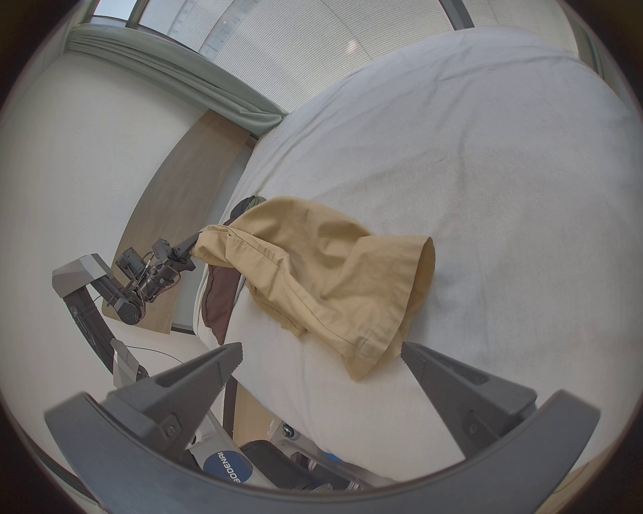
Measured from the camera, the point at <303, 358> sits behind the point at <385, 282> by 9.4 cm.
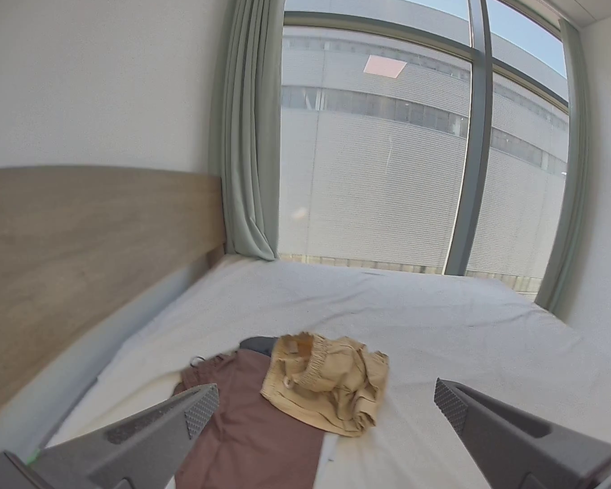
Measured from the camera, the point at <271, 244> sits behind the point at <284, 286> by 38.2 cm.
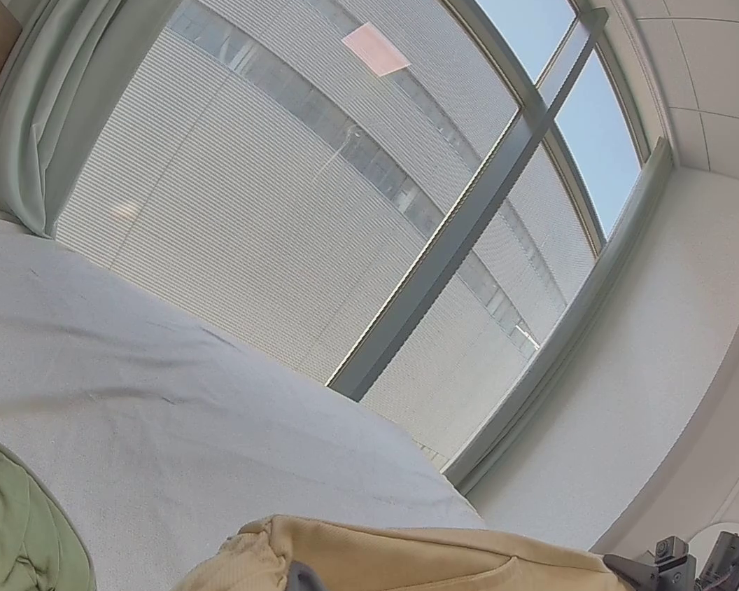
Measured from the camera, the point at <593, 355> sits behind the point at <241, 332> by 72.1 cm.
